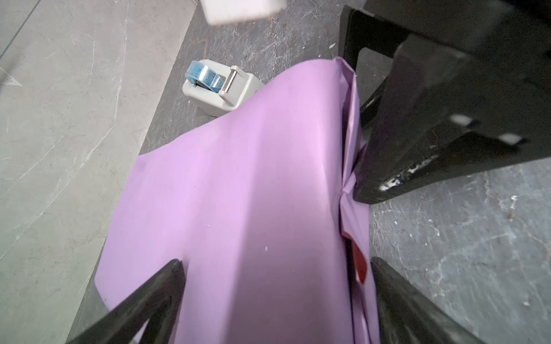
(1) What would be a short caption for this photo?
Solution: Gripper handling a purple-wrapped package
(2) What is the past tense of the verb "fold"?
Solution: Folded
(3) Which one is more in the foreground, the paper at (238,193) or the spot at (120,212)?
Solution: the paper at (238,193)
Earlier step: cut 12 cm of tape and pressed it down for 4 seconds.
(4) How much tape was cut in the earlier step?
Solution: 12 cm of tape was cut.
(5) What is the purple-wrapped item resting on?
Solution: A dark grey marbled surface
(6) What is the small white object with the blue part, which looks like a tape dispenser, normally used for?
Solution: Holding and cutting sticky tape
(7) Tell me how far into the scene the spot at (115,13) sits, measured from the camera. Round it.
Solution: 44 cm
